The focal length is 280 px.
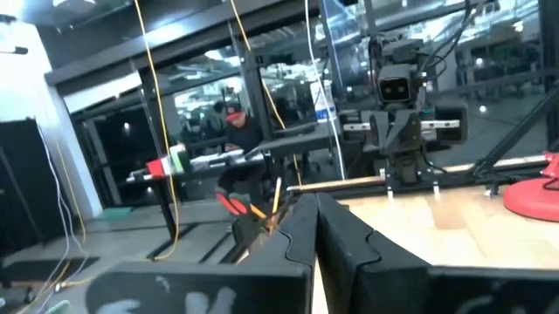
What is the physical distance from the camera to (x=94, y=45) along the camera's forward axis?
3.74 m

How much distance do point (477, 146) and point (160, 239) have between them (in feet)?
11.84

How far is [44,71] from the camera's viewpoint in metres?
3.79

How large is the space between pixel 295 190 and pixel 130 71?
12.388 feet

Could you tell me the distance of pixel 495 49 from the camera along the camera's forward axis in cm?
295.7

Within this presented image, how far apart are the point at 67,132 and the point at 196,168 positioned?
2.88 meters

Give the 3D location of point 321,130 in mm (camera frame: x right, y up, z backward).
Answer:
(161, 119, -1147)

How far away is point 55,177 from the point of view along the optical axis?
3671 millimetres

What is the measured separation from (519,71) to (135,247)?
14.489ft

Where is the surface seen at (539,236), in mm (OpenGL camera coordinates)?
(399, -120, -434)

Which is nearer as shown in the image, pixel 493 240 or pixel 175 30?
pixel 493 240

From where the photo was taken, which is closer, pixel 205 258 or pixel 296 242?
pixel 296 242

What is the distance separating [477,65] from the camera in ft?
9.93

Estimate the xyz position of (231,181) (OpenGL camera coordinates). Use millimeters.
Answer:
(-427, -186, -2373)

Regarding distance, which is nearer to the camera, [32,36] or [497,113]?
[497,113]

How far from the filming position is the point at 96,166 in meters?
4.12

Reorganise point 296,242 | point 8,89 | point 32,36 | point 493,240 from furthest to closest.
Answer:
1. point 32,36
2. point 8,89
3. point 493,240
4. point 296,242

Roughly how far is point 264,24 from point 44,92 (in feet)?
10.16

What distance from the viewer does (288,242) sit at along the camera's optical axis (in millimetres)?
68

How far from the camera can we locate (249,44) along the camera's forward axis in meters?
3.40

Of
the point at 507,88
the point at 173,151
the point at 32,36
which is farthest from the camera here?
the point at 32,36

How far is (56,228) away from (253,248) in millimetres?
4230

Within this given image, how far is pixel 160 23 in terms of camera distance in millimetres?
3502
